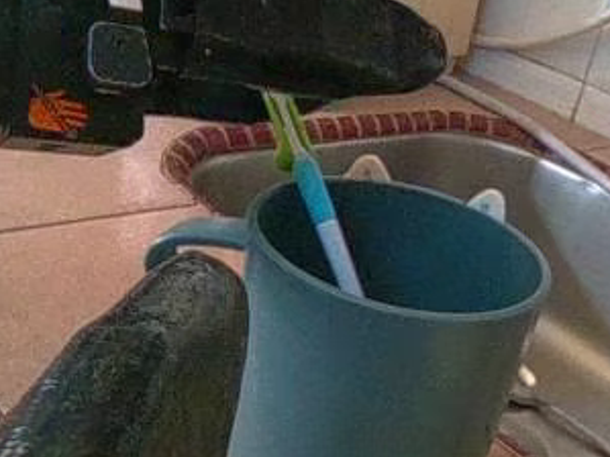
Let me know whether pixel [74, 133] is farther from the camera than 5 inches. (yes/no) Yes
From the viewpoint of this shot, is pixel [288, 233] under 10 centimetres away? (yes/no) No
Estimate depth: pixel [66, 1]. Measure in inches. 6.9 inches, roughly.
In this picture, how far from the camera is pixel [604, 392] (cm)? Pixel [604, 392] sits about 60.5 centimetres away.
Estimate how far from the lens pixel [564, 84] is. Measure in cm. Estimated at 72.0 centimetres.
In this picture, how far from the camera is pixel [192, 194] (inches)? Estimated at 18.0 inches.
